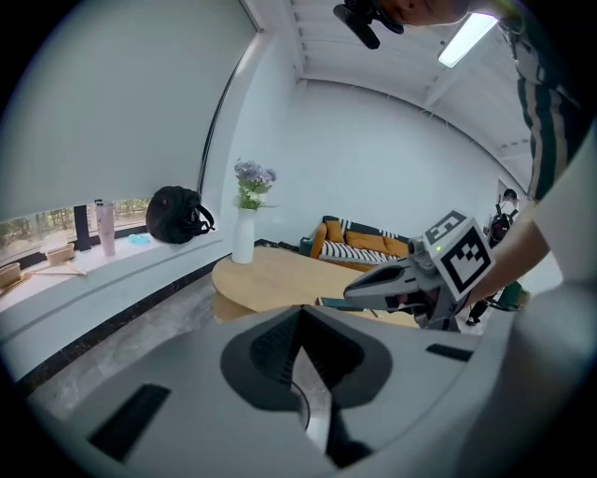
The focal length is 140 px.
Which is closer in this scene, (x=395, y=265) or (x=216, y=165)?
(x=395, y=265)

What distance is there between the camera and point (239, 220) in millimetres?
544

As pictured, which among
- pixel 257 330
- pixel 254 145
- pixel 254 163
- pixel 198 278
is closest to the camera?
pixel 257 330

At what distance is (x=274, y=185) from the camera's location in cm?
196.0

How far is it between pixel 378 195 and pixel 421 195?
67.8 cm

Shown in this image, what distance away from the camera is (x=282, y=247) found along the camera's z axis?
7.038 ft

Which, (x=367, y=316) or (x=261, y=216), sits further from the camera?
(x=261, y=216)

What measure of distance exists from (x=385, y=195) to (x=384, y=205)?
143 millimetres

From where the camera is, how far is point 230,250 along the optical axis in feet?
4.518

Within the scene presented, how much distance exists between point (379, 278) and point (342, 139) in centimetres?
207.7

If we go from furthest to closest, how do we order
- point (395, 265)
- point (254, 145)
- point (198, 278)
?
point (254, 145)
point (198, 278)
point (395, 265)

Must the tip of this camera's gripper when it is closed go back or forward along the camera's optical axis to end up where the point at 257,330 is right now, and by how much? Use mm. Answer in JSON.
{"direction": "back", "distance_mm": 42}

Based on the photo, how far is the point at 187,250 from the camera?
0.832 metres

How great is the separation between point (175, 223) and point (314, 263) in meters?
0.832

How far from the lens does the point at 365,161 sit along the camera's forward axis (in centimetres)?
166.9

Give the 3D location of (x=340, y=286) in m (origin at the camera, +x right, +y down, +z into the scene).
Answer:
(0.180, 0.212, 0.580)

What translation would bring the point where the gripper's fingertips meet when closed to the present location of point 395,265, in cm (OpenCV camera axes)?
(14.0, -1.0, 7.9)

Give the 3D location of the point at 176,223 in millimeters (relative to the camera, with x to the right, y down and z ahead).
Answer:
(-703, -80, 662)

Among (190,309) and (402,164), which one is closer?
(190,309)

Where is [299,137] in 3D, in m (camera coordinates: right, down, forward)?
(0.019, -1.412, 1.747)

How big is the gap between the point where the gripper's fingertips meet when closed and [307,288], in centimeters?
43.6

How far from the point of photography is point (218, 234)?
112.6 centimetres

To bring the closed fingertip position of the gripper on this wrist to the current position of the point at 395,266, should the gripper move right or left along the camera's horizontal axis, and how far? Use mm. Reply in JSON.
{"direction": "right", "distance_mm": 140}

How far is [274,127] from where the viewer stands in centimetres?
143.3

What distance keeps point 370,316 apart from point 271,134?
190.2 centimetres

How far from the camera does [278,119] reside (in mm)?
1446

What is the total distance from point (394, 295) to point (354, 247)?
1.455 m
